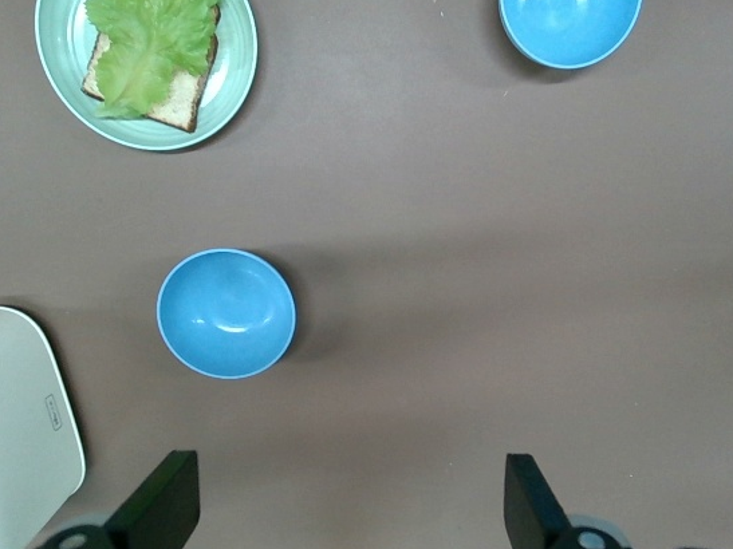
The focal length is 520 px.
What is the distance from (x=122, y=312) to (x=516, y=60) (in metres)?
0.488

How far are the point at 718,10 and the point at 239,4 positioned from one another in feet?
1.569

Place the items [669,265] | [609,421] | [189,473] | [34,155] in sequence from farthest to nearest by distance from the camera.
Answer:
[609,421] → [669,265] → [34,155] → [189,473]

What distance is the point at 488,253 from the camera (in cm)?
56.0

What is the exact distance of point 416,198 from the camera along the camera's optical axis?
1.786 feet

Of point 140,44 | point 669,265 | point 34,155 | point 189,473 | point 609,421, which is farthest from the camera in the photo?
point 609,421

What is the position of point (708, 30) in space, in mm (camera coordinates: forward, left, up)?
(512, -351, 251)

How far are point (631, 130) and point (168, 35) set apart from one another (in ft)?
1.536

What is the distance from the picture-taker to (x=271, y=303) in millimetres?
548

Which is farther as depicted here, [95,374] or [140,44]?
[95,374]

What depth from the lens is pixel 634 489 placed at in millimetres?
636

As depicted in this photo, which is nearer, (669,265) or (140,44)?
(140,44)

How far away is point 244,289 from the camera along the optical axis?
0.548m

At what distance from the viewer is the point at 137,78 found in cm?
48.0

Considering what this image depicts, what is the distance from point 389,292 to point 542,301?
0.172 metres

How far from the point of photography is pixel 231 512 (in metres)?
0.625

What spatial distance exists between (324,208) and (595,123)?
29.7 cm

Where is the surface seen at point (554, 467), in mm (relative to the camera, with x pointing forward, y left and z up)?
(625, -229, -236)

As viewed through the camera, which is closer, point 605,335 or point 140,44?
point 140,44

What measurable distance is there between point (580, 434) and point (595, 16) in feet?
1.522

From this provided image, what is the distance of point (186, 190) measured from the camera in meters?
0.536

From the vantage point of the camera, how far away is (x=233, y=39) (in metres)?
0.494

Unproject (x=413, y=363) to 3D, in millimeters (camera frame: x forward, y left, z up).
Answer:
(588, -54, -101)
